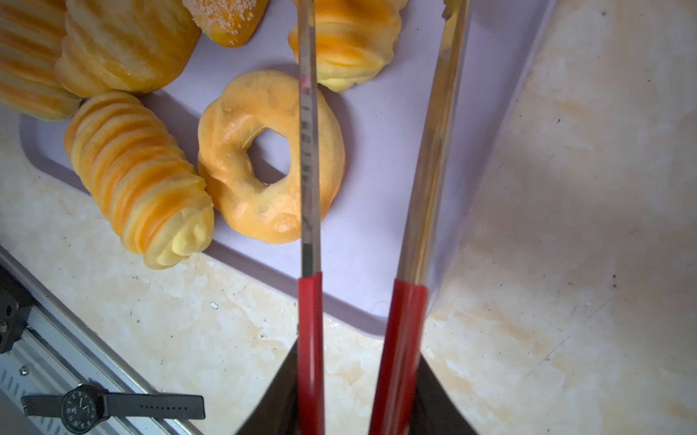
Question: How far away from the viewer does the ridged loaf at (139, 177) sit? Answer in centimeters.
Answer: 14.2

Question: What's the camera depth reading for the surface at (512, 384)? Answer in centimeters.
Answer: 16.1

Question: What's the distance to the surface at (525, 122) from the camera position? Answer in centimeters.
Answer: 14.8

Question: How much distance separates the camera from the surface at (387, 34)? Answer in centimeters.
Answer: 13.1

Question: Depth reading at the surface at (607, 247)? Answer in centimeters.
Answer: 14.4

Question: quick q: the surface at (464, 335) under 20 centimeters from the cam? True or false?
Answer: true

